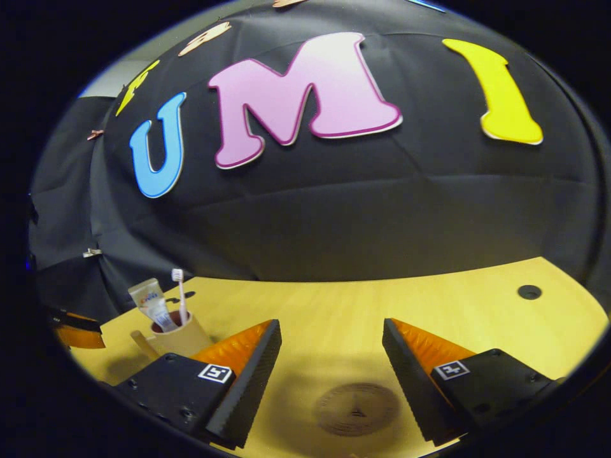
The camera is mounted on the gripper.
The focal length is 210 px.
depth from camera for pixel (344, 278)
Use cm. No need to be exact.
In this image, the depth of pixel (344, 278) is roughly 42cm.

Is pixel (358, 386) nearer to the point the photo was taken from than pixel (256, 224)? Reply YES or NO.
YES.

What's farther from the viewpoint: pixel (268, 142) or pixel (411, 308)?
Between pixel (268, 142) and pixel (411, 308), the object deeper in the scene is pixel (268, 142).

